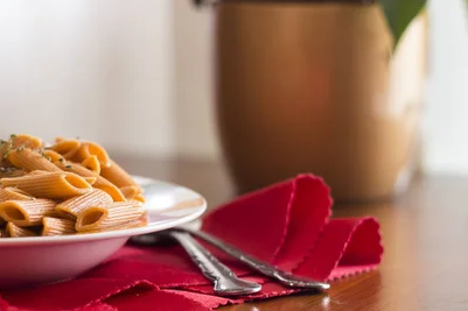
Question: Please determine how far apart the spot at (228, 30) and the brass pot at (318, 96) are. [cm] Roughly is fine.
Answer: They're about 9 cm apart.

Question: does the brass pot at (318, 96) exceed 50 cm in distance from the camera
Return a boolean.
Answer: true

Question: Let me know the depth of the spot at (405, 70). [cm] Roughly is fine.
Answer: 117 cm.

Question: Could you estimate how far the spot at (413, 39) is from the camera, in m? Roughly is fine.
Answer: Approximately 1.17 m.

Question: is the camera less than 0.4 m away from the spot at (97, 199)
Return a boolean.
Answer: false

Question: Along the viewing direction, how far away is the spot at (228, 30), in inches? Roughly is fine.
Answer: 47 in, roughly.

